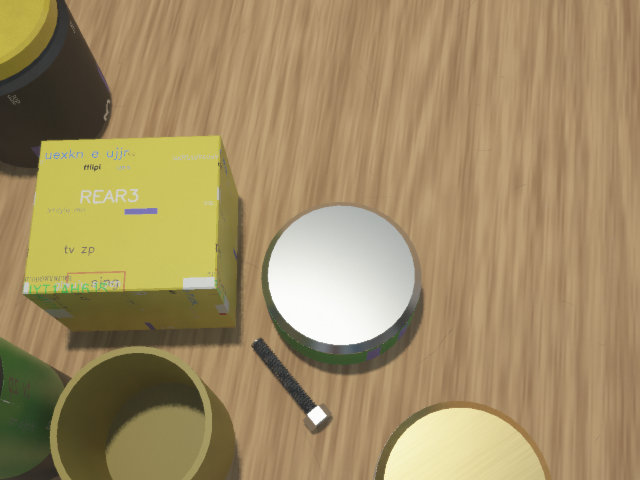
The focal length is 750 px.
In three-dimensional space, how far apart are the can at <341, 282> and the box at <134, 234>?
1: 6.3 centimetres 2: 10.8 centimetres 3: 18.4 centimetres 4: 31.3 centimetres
2: 10.8 centimetres
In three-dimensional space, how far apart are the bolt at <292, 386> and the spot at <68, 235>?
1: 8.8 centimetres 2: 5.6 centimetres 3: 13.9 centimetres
3: 13.9 centimetres
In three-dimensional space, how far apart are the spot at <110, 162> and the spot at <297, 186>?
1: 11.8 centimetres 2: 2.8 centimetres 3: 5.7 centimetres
1: 11.8 centimetres
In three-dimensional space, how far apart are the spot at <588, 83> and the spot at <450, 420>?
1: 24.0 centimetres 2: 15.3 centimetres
1: 24.0 centimetres
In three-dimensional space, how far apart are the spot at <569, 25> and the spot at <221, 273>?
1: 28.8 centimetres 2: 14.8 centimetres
1: 28.8 centimetres
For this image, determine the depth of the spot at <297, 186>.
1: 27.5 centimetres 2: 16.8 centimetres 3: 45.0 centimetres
3: 45.0 centimetres
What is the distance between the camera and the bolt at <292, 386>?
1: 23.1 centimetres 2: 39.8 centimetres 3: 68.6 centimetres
2: 39.8 centimetres
